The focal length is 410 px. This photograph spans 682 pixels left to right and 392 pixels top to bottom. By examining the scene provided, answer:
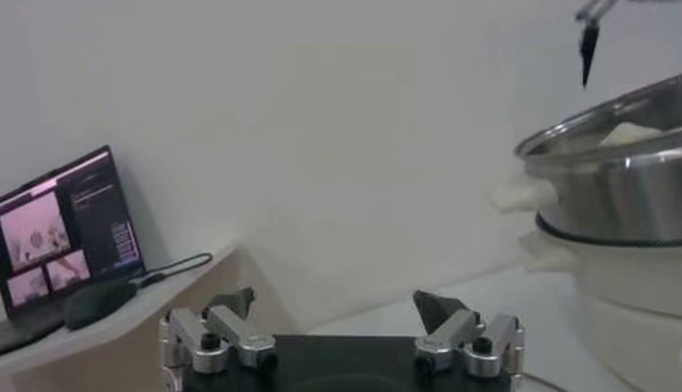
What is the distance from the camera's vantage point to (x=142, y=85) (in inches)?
29.54

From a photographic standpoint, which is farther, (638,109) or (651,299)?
(638,109)

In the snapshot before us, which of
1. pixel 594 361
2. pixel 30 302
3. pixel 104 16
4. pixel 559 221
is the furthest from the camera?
pixel 30 302

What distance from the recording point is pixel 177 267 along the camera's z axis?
66.9 cm

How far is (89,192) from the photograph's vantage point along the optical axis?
77.8cm

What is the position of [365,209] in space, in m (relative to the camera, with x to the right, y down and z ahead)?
(0.041, 0.024, 0.717)

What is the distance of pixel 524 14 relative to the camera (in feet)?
2.053

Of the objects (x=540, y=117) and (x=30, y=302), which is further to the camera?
(x=30, y=302)

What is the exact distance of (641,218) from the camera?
294mm

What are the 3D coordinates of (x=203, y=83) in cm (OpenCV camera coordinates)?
(-24.8, -20.3, 72.9)

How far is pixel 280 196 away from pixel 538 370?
473 mm

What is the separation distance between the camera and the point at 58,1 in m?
0.751

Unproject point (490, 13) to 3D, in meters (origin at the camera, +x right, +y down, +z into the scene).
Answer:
(0.226, -0.277, 0.633)

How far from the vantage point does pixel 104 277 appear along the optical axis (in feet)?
2.548

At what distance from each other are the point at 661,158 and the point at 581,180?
55 mm

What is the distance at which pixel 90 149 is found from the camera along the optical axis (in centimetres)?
79.1

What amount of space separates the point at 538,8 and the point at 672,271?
0.470 metres

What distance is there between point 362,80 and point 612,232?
45.7 cm

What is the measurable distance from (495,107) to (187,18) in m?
0.547

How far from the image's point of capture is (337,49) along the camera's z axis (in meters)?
0.681

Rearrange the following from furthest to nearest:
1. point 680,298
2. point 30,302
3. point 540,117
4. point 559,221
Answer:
1. point 30,302
2. point 540,117
3. point 559,221
4. point 680,298

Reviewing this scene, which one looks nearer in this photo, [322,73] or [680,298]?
[680,298]

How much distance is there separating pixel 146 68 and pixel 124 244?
336 mm
